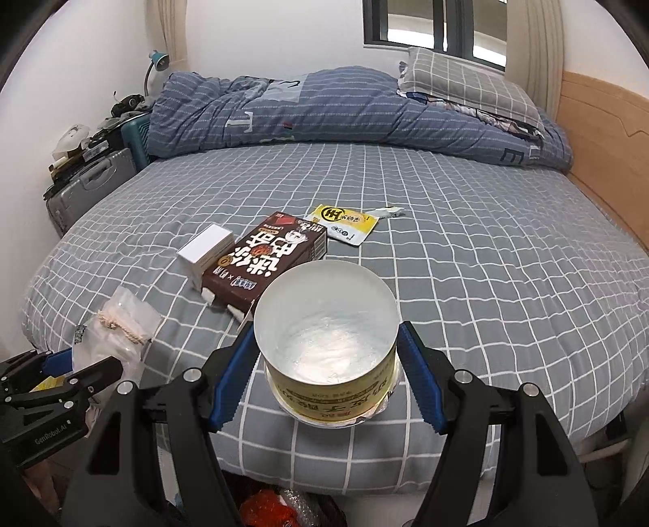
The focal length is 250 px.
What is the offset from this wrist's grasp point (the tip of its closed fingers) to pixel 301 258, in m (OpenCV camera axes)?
(-0.036, -0.044, 0.174)

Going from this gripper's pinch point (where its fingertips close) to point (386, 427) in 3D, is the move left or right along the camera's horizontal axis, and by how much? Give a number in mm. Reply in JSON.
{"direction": "right", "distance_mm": 48}

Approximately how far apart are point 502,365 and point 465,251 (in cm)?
20.5

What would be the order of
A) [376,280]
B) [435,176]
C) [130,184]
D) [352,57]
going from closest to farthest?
[376,280], [435,176], [130,184], [352,57]

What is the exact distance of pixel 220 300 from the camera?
0.27 metres

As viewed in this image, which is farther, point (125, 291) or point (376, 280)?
point (125, 291)

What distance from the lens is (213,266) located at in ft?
0.94

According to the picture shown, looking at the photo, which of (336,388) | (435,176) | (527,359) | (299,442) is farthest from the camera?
(435,176)

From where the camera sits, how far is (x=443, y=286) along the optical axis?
30.8 cm

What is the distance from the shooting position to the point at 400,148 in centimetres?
83.9

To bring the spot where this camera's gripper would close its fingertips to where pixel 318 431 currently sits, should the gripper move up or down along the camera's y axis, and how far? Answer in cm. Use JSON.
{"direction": "down", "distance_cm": 10.8}

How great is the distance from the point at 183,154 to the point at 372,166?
83.0cm

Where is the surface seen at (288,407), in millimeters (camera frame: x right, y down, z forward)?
(-24, 80, 122)

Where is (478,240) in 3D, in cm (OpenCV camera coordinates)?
(26.2, -4.2, 38.7)

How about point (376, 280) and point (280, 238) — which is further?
point (280, 238)

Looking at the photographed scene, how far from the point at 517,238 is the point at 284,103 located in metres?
0.85

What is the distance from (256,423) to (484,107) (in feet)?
3.82

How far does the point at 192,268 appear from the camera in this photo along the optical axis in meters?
0.27

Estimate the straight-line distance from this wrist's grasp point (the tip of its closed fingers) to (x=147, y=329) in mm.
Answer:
131

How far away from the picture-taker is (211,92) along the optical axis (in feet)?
2.68

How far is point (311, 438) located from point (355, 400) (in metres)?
0.12

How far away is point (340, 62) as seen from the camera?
0.92 metres

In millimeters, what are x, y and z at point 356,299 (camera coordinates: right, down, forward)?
(12, 16, 111)

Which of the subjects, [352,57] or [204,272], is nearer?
[204,272]

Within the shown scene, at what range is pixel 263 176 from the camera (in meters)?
0.62

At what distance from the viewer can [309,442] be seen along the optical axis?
17.5 centimetres

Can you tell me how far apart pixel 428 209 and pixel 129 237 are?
64.0cm
